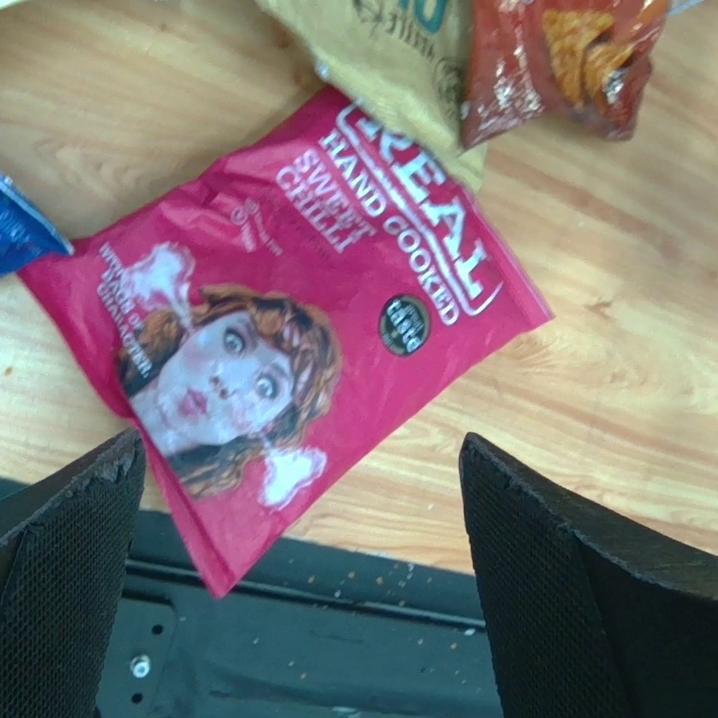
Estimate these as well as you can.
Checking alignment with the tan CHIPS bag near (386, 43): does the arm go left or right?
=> Right
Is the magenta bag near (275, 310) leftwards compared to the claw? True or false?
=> True
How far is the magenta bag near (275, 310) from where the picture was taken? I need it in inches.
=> 12.9 inches
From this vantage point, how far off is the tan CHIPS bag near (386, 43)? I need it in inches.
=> 13.4 inches
